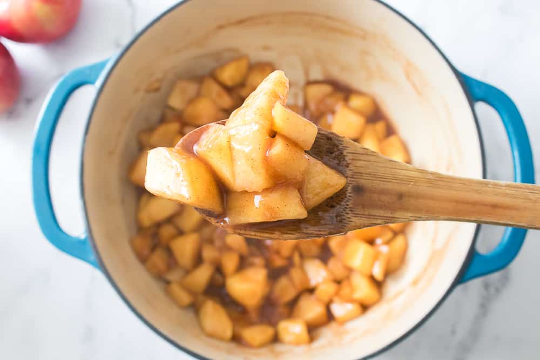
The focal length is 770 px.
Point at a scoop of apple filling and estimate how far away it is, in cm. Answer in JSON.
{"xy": [248, 163], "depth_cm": 37.1}
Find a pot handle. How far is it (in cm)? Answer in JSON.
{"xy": [43, 160], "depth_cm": 43.8}
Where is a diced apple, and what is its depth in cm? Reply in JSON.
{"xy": [265, 205], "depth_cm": 38.0}
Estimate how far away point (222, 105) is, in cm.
53.5
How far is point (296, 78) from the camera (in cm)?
55.6
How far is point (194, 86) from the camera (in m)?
0.536
